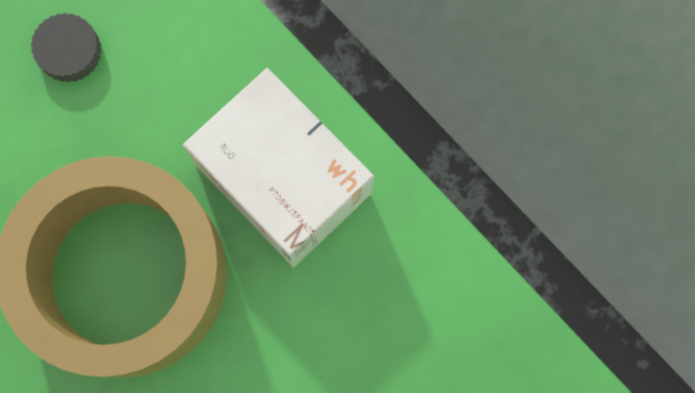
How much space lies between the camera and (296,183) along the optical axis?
513 mm

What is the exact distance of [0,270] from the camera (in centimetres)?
50.7

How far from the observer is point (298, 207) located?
0.51 meters

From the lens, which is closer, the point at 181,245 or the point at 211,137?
the point at 211,137

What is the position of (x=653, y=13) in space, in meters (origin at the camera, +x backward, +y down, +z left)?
(-0.806, -0.138, -0.231)

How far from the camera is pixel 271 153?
1.692ft

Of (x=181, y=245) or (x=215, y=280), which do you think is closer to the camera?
(x=215, y=280)

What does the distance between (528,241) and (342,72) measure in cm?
36.3

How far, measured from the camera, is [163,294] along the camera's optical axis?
0.55 metres

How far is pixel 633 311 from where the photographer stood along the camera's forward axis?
4.716 feet

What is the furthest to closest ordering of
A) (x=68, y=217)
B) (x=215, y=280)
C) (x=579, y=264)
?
1. (x=579, y=264)
2. (x=68, y=217)
3. (x=215, y=280)

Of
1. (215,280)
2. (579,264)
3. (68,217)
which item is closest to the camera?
(215,280)

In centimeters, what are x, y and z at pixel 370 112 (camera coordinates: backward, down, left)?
(-155.0, -12.2, -3.4)

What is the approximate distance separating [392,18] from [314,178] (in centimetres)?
87.3

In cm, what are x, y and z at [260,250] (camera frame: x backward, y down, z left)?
(-55.8, 2.8, 4.6)

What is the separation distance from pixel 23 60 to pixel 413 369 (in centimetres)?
26.5

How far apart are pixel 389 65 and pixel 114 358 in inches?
42.56

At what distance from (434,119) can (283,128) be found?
1.04 m

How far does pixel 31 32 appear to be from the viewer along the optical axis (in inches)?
22.76

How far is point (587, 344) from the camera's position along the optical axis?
149.3cm

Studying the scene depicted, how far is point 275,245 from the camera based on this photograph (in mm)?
531

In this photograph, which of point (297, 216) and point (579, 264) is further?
point (579, 264)

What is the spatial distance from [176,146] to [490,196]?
100.6cm
